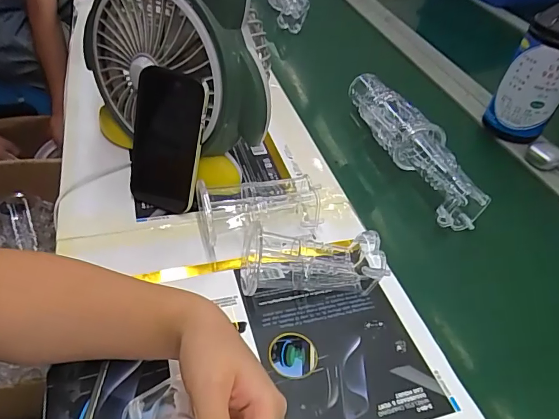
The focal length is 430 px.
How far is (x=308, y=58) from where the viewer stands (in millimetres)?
1190

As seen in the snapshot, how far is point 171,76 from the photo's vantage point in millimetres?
435

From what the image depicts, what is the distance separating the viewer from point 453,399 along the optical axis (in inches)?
14.47

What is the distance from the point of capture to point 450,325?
0.54m

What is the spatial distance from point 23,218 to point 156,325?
55.0 centimetres

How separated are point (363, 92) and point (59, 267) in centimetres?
50.3

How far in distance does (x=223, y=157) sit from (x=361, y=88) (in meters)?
0.28

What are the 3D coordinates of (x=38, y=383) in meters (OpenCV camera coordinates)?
(-0.263, 0.190, 0.458)

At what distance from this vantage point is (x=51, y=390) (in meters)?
0.34

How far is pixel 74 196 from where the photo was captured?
48.4 centimetres

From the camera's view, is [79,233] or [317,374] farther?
[79,233]

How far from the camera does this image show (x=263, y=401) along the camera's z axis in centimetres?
25.3

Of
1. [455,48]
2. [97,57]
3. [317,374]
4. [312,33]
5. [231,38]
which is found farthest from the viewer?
[455,48]

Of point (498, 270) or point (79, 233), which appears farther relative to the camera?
point (498, 270)

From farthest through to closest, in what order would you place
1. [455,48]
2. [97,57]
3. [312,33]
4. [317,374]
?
[455,48] > [312,33] > [97,57] > [317,374]

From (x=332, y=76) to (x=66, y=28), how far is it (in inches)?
30.14

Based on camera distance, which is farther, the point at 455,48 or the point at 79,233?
the point at 455,48

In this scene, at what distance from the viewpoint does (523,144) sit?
0.69m

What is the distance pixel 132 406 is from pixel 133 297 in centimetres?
7.5

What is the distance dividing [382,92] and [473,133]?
0.20m

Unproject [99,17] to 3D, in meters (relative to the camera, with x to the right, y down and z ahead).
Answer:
(-0.202, -0.216, 0.475)

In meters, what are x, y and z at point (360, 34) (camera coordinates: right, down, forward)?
(0.198, -0.428, 1.070)

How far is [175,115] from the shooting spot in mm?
537
